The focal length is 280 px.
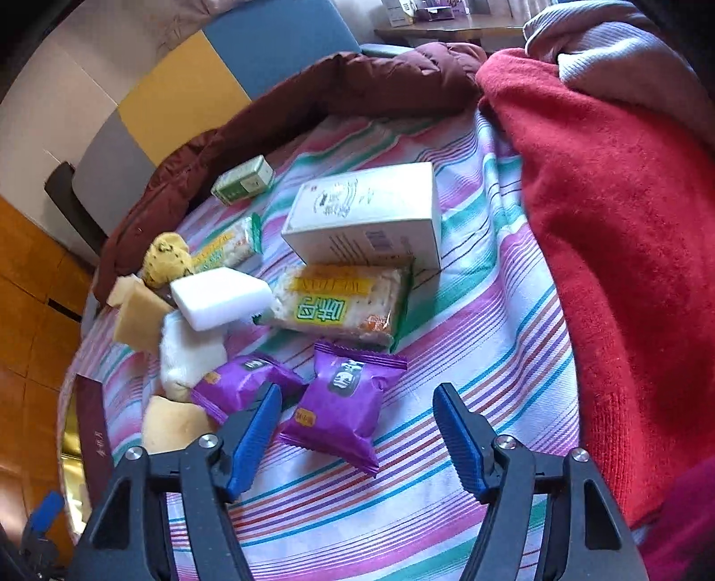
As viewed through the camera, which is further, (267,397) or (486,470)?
(267,397)

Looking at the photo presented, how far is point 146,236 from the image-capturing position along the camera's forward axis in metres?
0.323

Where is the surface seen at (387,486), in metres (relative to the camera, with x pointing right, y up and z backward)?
(0.017, -0.095, -0.128)

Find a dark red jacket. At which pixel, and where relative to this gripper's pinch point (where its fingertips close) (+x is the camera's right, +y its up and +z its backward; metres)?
[277,111], offset (-0.101, 0.292, -0.142)

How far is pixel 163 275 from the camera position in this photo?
20.7cm

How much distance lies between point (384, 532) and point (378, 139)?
0.343m

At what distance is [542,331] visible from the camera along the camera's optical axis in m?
0.115

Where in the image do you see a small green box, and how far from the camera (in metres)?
(243,180), 0.264 metres

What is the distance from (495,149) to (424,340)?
7.07 inches

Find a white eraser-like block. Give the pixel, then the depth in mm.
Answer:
(219,299), 156 mm

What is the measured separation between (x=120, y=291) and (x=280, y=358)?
0.223m

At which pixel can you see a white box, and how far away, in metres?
(370, 214), 0.150 metres

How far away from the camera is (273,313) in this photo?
7.30 inches

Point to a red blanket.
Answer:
(626, 246)

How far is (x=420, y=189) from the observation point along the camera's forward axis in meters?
0.144

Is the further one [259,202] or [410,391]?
[259,202]

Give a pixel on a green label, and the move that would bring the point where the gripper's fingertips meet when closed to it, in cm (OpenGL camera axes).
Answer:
(339,304), offset (-1.2, 4.2, -4.0)

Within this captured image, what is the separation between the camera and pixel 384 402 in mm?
151

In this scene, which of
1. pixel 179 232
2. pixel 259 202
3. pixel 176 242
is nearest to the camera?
pixel 176 242

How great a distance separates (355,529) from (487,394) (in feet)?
0.351

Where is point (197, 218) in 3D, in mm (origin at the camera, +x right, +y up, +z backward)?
(-232, 137, -335)

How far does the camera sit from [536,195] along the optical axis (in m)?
0.137

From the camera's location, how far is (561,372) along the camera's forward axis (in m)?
0.103
